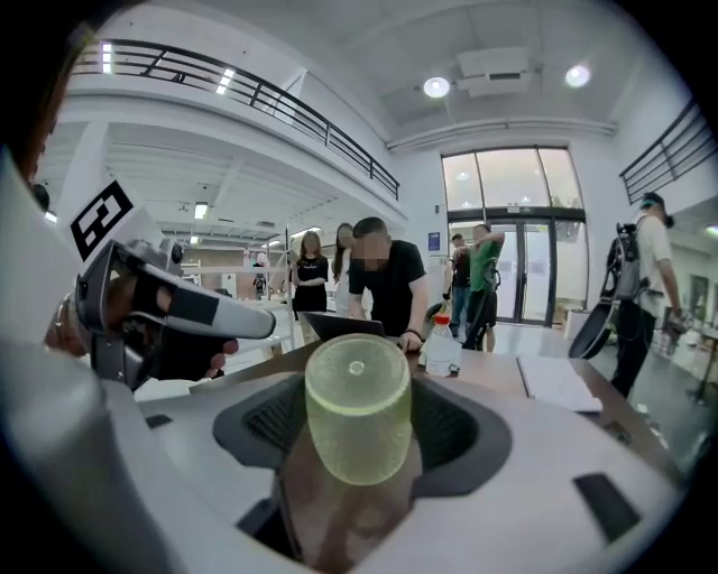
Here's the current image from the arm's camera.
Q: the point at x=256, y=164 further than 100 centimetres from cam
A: yes
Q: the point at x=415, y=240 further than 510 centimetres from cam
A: no
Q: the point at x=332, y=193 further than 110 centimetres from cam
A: yes
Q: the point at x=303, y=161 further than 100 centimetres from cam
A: yes
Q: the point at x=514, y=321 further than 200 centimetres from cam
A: yes
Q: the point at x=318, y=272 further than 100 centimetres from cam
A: yes
